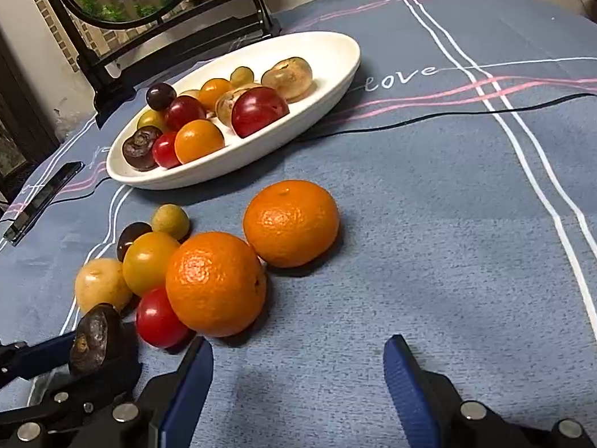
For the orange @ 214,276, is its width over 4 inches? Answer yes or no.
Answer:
No
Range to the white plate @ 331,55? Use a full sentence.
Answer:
Looking through the camera, the white plate @ 331,55 is about 0.292 metres away.
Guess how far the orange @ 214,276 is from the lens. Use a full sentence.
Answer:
Seen from the camera, the orange @ 214,276 lies at a depth of 0.135 metres.
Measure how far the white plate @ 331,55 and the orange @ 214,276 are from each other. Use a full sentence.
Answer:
Taking depth into account, the white plate @ 331,55 and the orange @ 214,276 are 0.259 metres apart.
